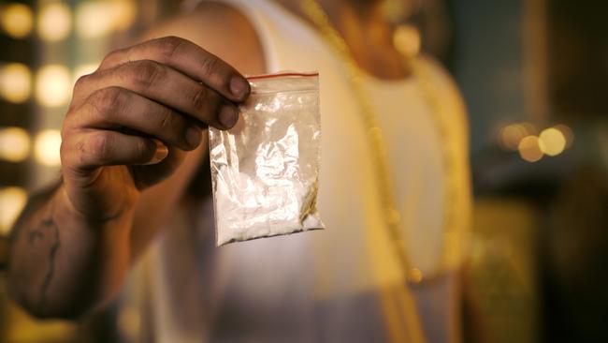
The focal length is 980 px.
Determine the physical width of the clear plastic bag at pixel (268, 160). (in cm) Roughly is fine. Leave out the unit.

5

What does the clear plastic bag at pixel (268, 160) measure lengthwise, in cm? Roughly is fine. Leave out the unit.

8

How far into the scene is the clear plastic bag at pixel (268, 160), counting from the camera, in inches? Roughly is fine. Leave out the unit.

19

